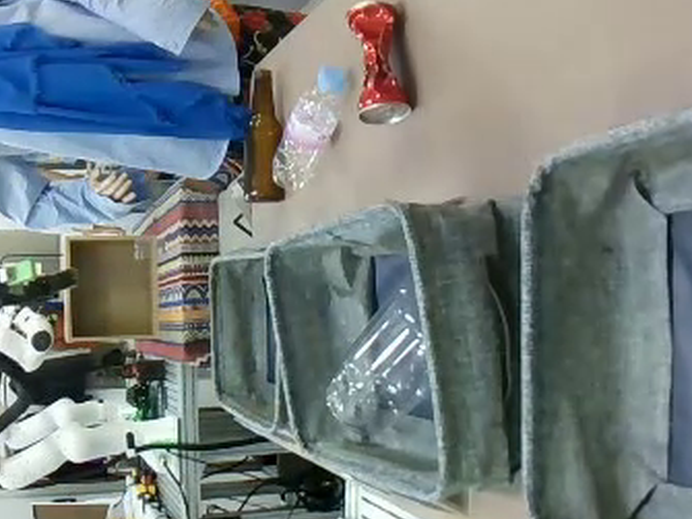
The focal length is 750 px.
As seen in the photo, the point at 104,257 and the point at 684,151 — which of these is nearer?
the point at 684,151

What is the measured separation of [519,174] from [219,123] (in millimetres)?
812

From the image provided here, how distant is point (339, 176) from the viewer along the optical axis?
2.898 ft

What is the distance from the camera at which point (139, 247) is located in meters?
2.935

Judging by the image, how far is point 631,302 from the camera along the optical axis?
43.8 cm

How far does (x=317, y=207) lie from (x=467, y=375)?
1.557 feet

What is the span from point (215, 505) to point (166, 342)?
0.618 m

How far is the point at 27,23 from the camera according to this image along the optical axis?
1.149 meters

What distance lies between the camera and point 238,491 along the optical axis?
2595mm

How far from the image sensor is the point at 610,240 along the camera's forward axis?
44.5 cm

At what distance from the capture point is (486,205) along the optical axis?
570 mm

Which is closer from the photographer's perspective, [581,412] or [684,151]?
[684,151]

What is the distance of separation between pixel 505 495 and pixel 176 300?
6.628 feet

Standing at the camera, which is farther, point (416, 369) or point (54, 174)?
point (54, 174)

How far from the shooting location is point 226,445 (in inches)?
94.93

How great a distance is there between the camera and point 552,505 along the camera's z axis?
41.0 cm

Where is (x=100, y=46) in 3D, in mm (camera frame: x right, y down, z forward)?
(-408, -371, 1191)

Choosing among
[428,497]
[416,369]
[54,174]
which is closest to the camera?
[428,497]

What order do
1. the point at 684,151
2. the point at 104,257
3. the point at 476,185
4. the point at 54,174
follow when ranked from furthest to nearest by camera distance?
the point at 104,257 > the point at 54,174 > the point at 476,185 > the point at 684,151

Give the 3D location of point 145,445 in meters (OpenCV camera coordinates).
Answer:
(-0.661, 0.609, 2.347)

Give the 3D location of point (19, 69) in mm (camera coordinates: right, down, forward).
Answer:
(-538, -333, 1148)

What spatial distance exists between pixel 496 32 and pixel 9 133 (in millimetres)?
922

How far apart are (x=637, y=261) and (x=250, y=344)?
2.544ft
